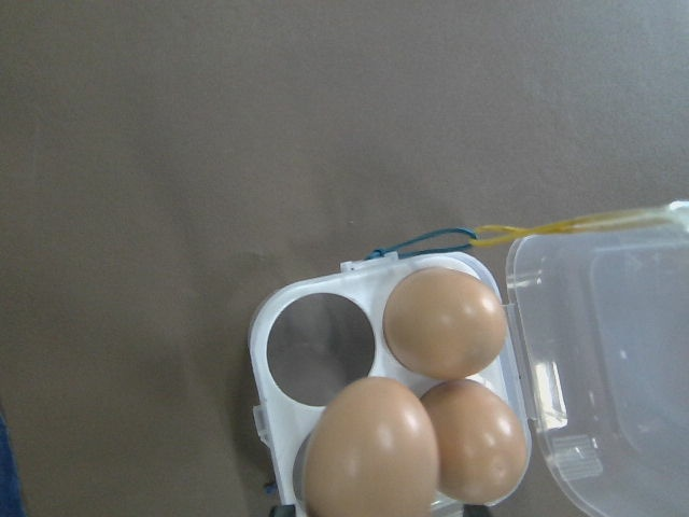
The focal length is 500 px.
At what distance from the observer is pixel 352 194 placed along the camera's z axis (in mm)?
230

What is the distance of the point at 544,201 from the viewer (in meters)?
0.26

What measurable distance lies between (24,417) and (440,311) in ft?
0.53

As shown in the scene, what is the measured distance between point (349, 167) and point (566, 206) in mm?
119

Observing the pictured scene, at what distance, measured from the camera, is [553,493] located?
0.25 metres

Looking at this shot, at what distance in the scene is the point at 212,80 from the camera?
0.21m

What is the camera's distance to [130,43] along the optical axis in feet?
0.68

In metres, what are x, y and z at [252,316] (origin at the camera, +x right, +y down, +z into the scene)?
(-0.040, 0.023, 0.214)

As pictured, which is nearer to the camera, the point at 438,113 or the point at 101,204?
the point at 101,204

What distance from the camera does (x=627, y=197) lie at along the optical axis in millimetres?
273

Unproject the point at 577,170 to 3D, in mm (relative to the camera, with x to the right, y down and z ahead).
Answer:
(123, -48, 265)

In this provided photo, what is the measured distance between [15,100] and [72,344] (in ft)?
0.32

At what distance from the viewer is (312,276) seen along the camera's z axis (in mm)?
222

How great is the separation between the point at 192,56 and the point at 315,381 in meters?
0.15

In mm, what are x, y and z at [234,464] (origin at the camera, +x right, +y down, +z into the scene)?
(-46, 85, 209)

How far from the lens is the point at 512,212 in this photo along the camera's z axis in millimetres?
253

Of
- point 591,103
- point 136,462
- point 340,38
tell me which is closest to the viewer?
point 136,462

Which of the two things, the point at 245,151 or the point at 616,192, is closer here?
the point at 245,151

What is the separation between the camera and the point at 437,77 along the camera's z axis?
0.24 metres

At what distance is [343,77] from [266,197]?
6.8 centimetres

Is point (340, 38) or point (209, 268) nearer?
point (209, 268)

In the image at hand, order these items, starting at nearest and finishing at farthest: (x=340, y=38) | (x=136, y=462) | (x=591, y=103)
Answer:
(x=136, y=462) < (x=340, y=38) < (x=591, y=103)

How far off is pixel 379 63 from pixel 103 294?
159 millimetres
